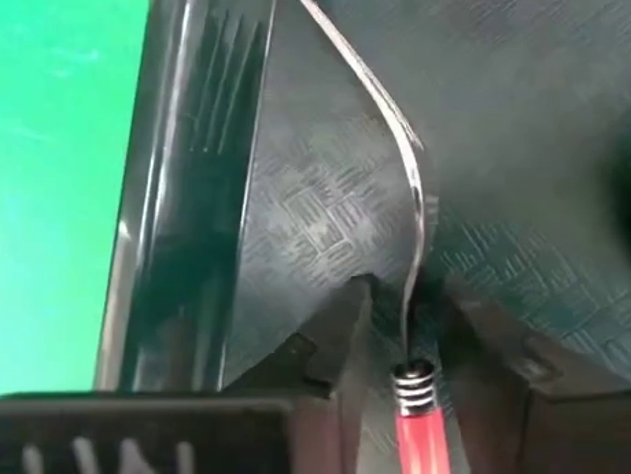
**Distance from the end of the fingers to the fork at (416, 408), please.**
0.025m

